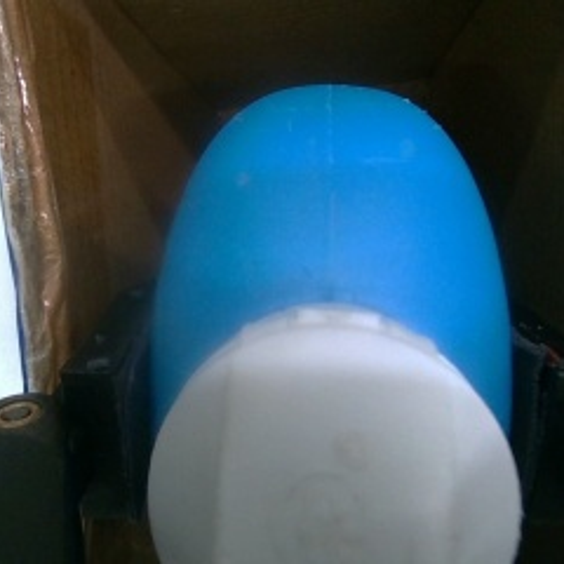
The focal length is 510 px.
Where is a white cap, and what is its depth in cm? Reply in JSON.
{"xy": [332, 459], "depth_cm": 5.5}
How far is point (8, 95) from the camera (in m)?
0.076
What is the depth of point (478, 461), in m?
0.057
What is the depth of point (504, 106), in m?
0.127
